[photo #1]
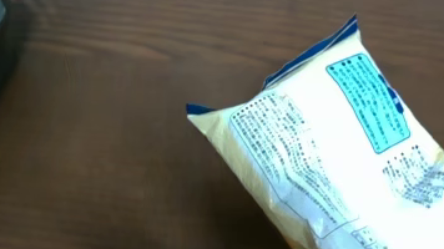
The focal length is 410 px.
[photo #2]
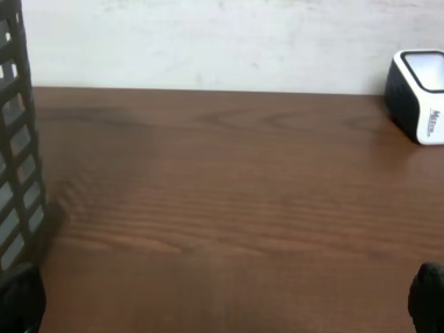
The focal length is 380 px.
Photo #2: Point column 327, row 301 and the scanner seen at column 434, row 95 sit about 295 millimetres from each other.
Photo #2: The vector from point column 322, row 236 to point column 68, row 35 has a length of 485 millimetres.
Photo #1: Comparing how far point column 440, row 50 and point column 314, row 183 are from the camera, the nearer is point column 314, row 183.
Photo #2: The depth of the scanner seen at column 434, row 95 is 439 millimetres.
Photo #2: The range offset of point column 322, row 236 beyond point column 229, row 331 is 78 millimetres.
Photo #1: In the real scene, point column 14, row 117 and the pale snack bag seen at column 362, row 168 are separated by 215 millimetres, point to point.
